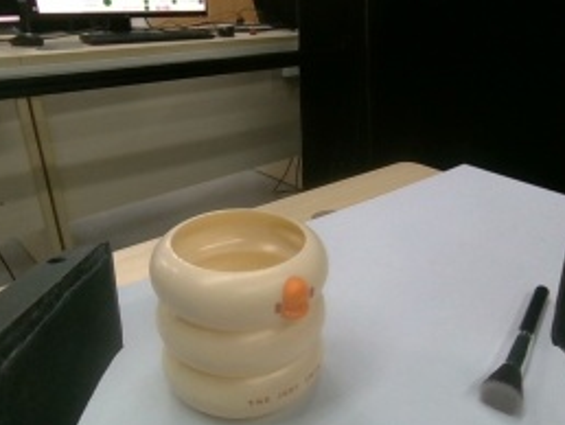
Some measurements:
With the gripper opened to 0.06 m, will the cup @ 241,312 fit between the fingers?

No

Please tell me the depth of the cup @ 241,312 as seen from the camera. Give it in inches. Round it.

9 in

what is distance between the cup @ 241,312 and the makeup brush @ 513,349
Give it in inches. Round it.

8 in

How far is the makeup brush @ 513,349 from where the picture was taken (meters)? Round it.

0.32 m

